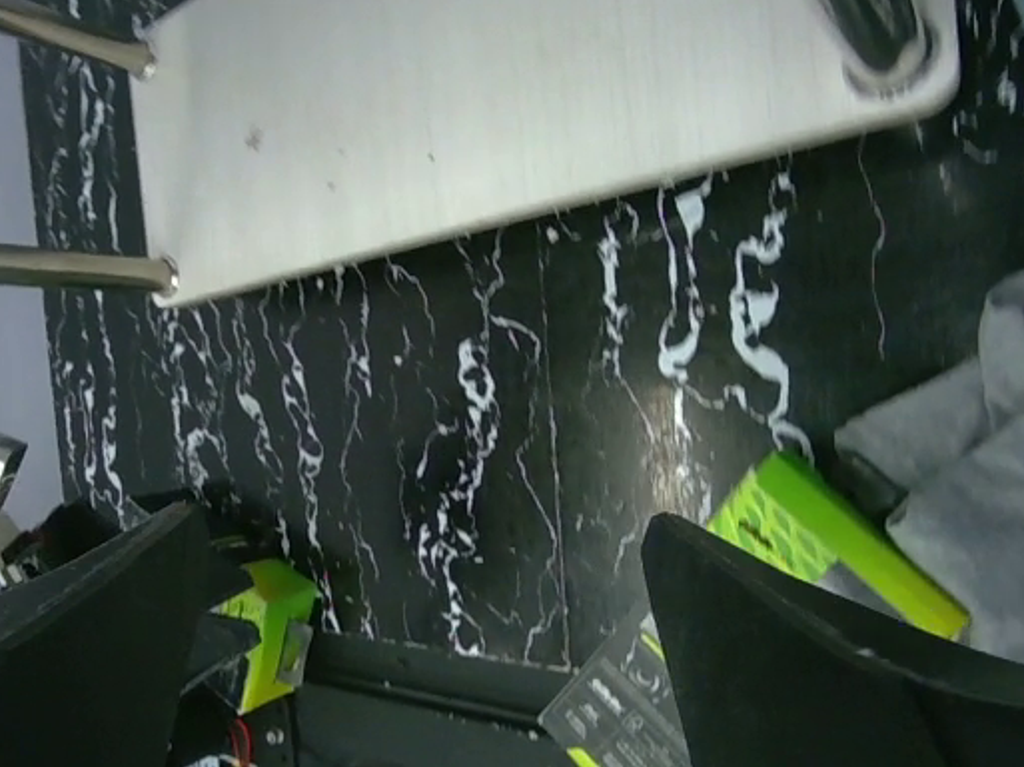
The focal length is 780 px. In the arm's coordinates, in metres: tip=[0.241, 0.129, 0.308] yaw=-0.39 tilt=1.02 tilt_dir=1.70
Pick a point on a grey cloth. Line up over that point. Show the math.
Grey cloth: at (967, 440)
Going straight down, the gripper lands at: (775, 452)
Gap right in the image: about 0.068 m
Gap up in the image: about 0.006 m
Image right, in the arm's axes = (cos(yaw), sin(yaw)) = (cos(-0.39), sin(-0.39)) = (0.925, -0.380)
Image up, in the arm's axes = (-sin(yaw), cos(yaw)) = (0.380, 0.925)
Move = gap right * image right + gap up * image up = 0.068 * (0.925, -0.380) + 0.006 * (0.380, 0.925) = (0.065, -0.020) m
New position = tip + move = (0.241, 0.129) + (0.065, -0.020) = (0.306, 0.109) m
Length of the move = sqrt(0.065^2 + (-0.020)^2) = 0.068 m
Lined up before the move (within 0.02 m)? 0.068 >= 0.02, so no
